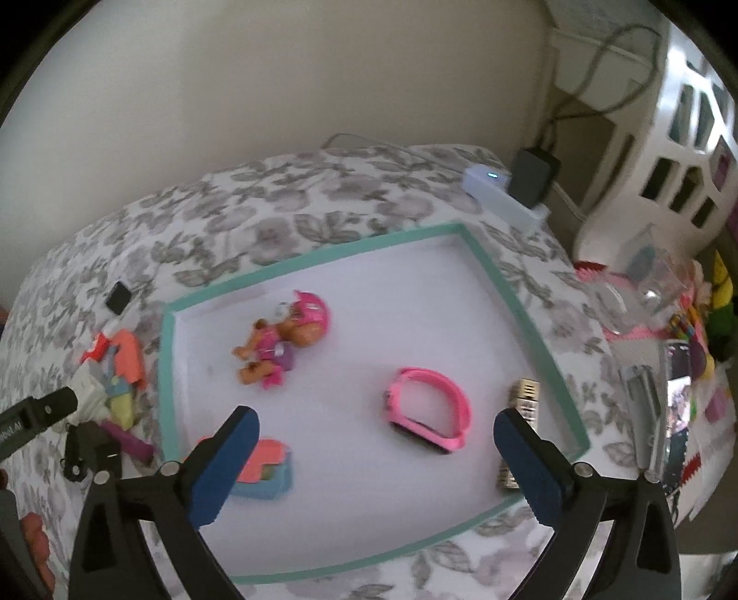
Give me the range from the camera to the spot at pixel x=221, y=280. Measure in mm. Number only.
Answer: 257
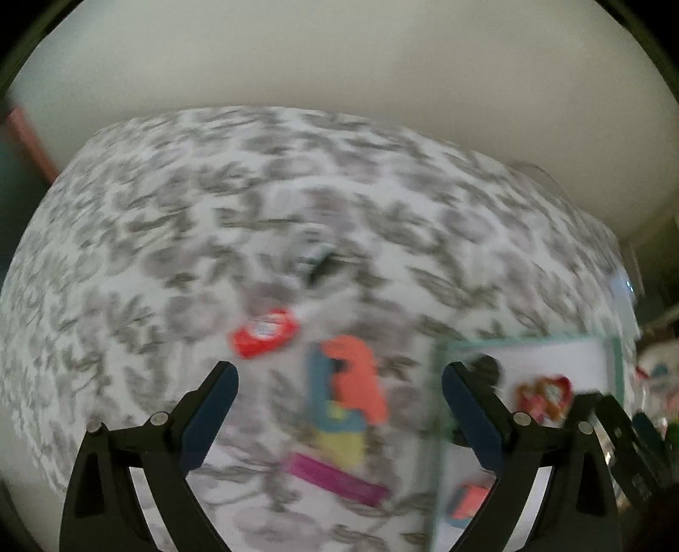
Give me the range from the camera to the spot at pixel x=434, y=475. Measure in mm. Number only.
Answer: 166
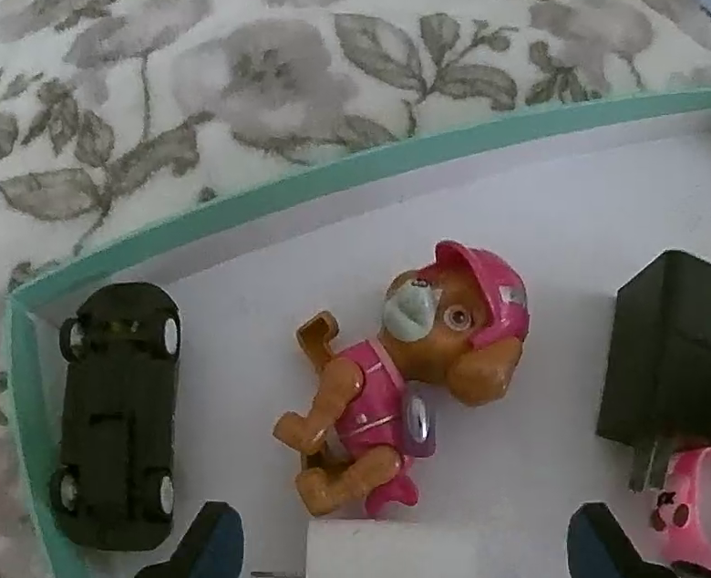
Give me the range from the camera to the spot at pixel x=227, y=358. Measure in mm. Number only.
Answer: 169
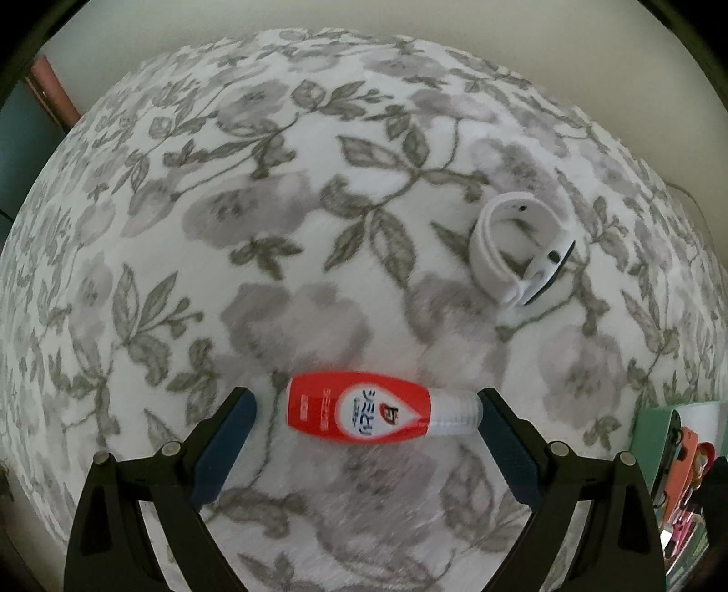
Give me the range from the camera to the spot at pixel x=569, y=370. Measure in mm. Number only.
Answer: 114
